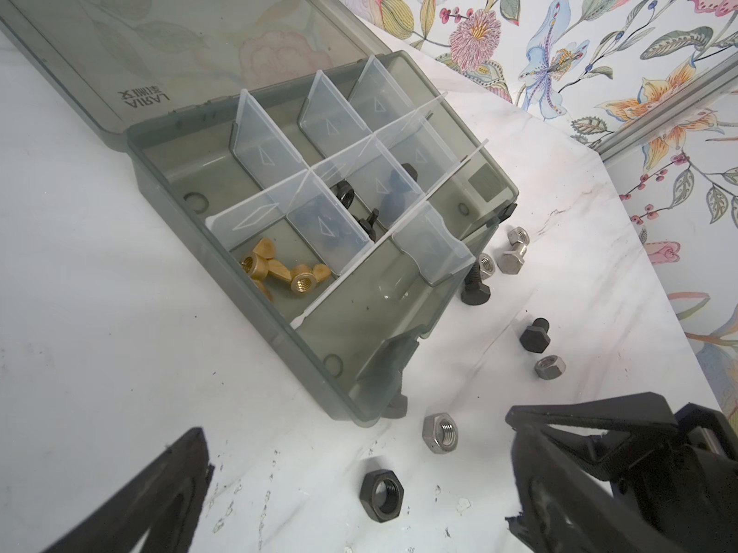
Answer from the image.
Would tapping the silver bolt at [513, 258] from the left move it closer to the middle of the image?
Options: no | yes
no
Which side of the brass wing nuts at [282, 275] is the inner side, facing the silver bolt at [513, 258], in the image, left or right?
Options: left | right
right
A rope from the camera is just long enough to reach the brass wing nuts at [282, 275]. Would it reach the silver bolt at [513, 258] too?
Options: yes | no
no
